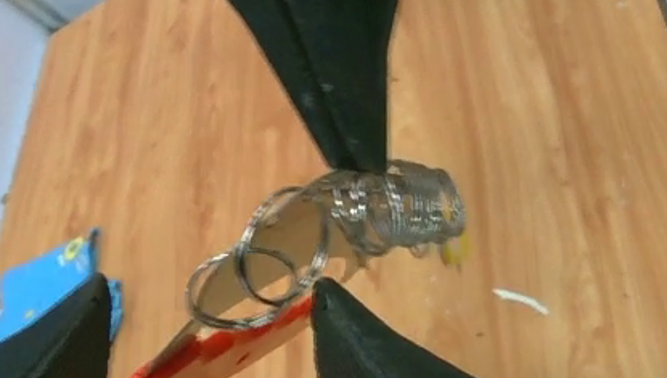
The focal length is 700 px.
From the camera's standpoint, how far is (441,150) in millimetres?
498

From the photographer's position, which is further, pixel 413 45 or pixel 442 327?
pixel 413 45

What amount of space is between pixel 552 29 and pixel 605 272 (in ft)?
0.584

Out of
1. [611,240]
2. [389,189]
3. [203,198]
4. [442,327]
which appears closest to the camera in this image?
[389,189]

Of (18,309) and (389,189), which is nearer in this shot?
(389,189)

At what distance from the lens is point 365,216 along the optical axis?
15.3 cm

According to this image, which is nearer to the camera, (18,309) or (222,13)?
(18,309)

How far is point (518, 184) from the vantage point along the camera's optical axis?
1.492ft

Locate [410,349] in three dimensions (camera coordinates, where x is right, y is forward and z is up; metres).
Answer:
(0.011, 0.107, -0.024)

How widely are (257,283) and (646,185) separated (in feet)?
1.056

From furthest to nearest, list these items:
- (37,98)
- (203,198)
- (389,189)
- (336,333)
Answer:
(37,98) > (203,198) > (389,189) > (336,333)

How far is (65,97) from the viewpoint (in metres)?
0.851

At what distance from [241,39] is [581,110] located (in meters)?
0.353

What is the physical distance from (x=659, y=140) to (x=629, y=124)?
0.021m

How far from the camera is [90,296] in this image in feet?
0.414

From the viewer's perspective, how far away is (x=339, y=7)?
137 mm

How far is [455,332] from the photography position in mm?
430

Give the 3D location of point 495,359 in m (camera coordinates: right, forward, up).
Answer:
(0.089, 0.410, -0.096)

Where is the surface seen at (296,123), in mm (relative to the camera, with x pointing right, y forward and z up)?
(-33, 590, 55)

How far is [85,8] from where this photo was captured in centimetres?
99.5

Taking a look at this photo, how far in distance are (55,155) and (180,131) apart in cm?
22.0

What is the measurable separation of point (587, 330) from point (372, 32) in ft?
0.956

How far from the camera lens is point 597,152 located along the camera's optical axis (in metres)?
0.438
